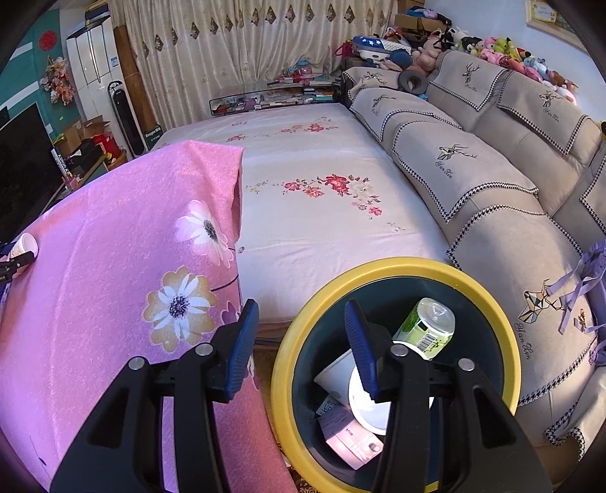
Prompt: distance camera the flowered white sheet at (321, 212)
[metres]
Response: approx. 0.95m

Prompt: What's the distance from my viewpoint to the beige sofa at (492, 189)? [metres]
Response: approx. 0.60m

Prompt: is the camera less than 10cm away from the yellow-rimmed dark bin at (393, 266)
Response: nope

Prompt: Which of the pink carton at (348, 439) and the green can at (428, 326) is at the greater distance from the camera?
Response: the green can

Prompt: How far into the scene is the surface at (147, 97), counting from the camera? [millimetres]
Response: approx. 1807mm

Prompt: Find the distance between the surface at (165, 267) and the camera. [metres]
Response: approx. 0.17m

